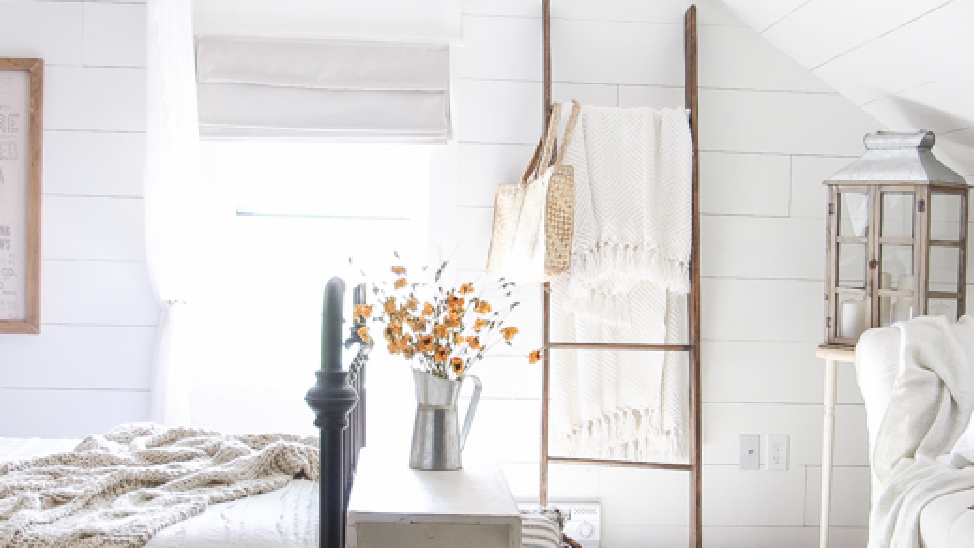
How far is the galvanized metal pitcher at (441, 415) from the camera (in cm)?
286.5
